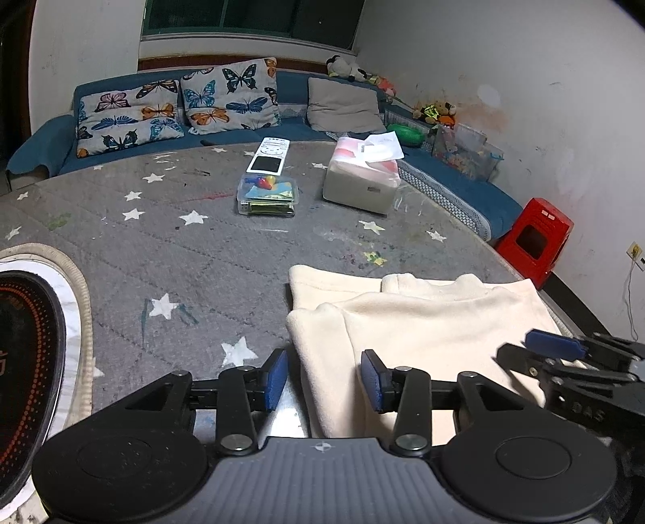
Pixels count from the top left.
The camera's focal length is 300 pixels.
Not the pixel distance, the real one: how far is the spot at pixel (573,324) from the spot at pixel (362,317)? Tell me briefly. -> About 2023 mm, straight-line.
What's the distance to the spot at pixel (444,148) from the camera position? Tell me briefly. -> About 1749 mm from the camera.
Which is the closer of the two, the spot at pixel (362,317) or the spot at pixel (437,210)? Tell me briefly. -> Closer: the spot at pixel (362,317)
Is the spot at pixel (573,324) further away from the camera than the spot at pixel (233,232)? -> Yes.
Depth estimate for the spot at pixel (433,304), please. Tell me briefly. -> I'd estimate 224 mm.
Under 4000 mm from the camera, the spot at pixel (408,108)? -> Yes.
